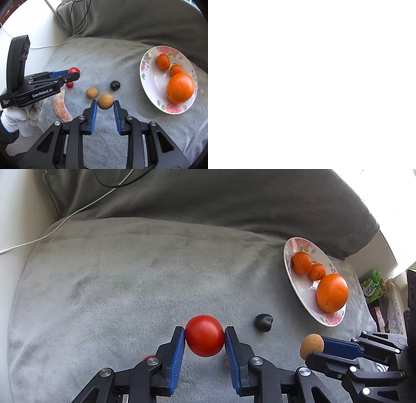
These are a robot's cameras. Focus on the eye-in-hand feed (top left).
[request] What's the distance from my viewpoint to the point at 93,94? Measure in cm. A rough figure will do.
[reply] 19 cm
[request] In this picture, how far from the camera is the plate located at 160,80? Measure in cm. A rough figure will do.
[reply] 16 cm
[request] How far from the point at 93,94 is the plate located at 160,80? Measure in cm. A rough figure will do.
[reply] 17 cm
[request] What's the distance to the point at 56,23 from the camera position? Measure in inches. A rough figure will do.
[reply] 11 in
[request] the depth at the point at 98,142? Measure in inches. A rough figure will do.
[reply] 6 in
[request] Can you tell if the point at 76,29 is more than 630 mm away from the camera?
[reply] no
